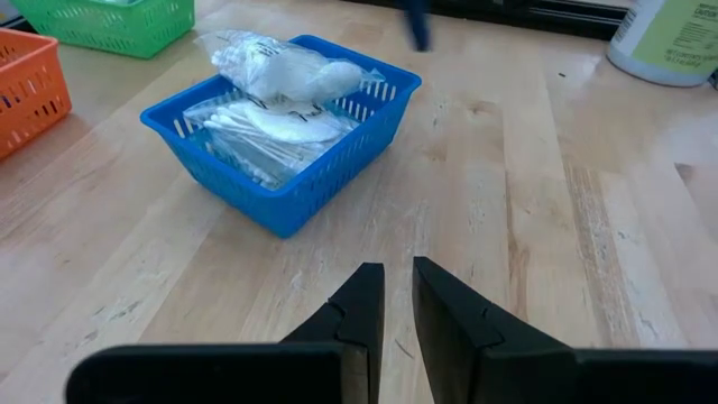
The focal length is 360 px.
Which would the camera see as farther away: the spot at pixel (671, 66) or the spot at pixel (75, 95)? the spot at pixel (671, 66)
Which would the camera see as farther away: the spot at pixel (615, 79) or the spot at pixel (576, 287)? the spot at pixel (615, 79)
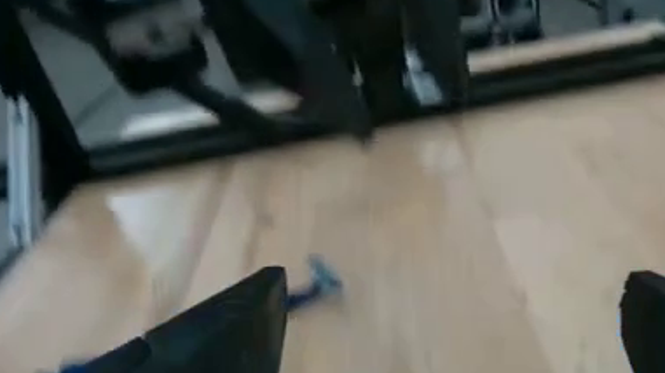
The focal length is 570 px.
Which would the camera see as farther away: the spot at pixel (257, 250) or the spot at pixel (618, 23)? the spot at pixel (618, 23)
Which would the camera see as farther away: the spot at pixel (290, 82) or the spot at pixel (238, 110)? the spot at pixel (238, 110)
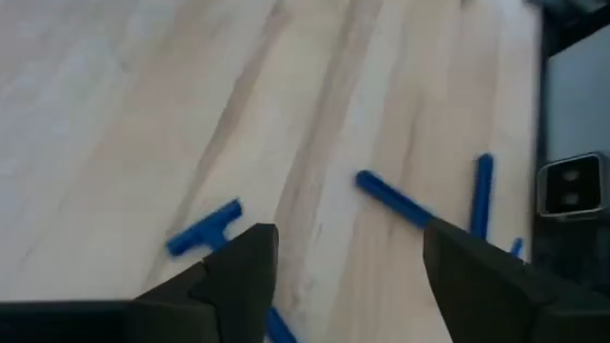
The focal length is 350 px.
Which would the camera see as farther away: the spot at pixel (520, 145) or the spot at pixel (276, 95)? the spot at pixel (520, 145)
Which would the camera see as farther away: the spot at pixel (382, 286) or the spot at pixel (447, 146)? the spot at pixel (447, 146)
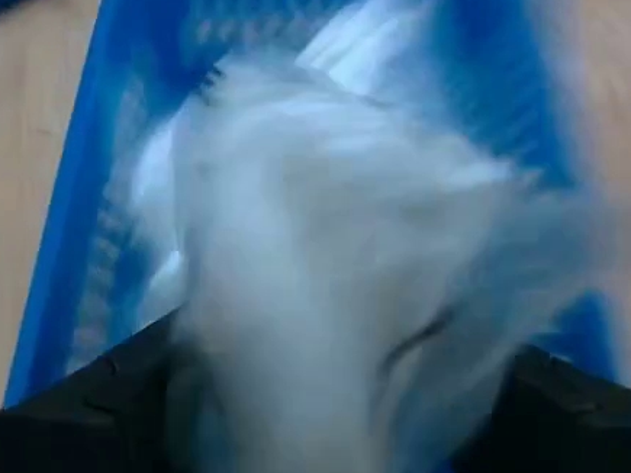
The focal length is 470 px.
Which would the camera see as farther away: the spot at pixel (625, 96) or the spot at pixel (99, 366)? the spot at pixel (625, 96)
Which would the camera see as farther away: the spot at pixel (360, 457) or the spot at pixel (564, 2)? the spot at pixel (564, 2)
